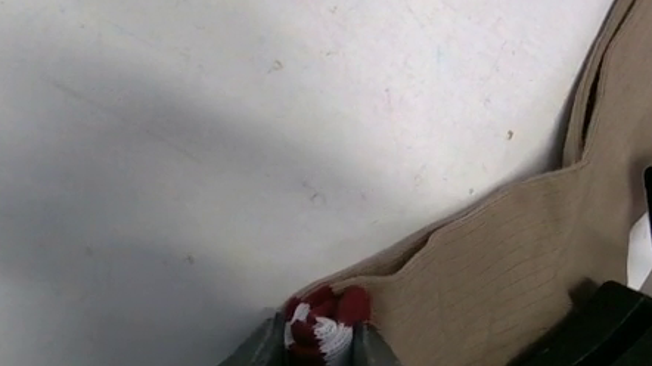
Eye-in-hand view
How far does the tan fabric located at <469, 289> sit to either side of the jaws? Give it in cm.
Right 4.7 centimetres.

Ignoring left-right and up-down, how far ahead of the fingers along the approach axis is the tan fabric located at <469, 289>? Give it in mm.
31 millimetres.

